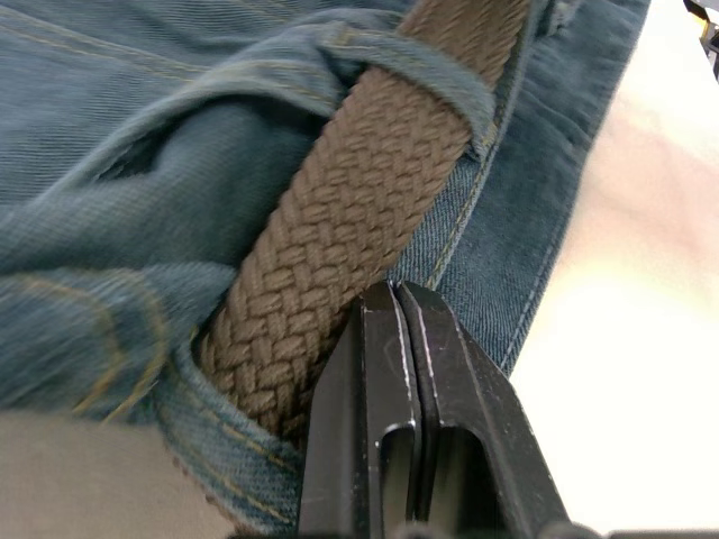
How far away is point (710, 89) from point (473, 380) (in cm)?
24.0

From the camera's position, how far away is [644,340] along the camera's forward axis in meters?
0.13

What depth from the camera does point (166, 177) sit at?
7.9cm

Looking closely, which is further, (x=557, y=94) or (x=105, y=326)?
(x=557, y=94)

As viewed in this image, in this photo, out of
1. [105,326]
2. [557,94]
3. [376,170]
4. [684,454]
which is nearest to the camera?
[105,326]

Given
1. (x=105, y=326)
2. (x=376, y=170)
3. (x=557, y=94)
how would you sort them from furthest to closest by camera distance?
(x=557, y=94) → (x=376, y=170) → (x=105, y=326)

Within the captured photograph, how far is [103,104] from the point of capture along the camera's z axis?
0.359 feet

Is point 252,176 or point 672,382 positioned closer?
point 252,176

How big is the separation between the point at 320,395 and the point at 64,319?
37mm

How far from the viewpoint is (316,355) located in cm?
7.4

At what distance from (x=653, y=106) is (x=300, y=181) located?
18.4cm

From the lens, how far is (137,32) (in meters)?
0.13

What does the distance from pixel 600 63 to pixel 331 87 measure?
0.457 ft

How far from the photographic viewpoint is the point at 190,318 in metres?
0.07

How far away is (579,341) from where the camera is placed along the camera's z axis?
0.12 meters

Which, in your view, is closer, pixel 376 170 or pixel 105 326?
pixel 105 326

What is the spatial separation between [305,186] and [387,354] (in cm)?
3.9

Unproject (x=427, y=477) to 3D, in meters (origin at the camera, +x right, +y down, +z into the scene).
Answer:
(0.010, 0.029, 0.061)

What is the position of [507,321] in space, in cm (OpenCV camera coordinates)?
(3.6, 1.3, 10.7)

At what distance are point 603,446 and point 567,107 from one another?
0.11m

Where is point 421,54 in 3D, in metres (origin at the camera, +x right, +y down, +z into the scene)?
(0.015, -0.051, 0.106)

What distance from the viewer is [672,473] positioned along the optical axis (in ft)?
0.36

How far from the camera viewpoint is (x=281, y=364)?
2.83 inches
